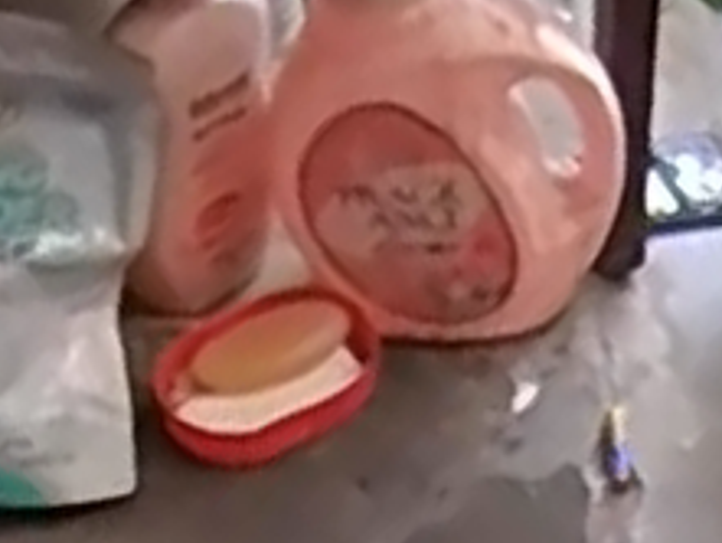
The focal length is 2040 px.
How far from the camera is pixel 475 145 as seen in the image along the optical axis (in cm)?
102.0

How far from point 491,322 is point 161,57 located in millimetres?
232

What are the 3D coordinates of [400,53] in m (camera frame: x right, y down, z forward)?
(0.019, -0.104, 0.985)

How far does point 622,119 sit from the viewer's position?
105.6cm

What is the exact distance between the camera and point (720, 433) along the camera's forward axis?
3.562ft

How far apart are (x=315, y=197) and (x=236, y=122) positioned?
5.9 cm

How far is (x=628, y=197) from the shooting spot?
1104 millimetres

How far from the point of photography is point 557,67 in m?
1.01

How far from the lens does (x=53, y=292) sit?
3.348 ft

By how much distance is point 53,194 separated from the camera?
1.00m

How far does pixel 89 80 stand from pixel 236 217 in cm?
13.8

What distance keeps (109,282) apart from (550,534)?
25.7 centimetres

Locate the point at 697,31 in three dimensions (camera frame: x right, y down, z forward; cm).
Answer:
(22.7, -16.2, 137.5)

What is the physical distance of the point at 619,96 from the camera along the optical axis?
3.469 feet

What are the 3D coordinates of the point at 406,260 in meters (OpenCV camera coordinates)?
(0.024, -0.006, 1.054)

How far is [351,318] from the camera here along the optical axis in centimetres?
107.4

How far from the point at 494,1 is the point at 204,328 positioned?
242mm
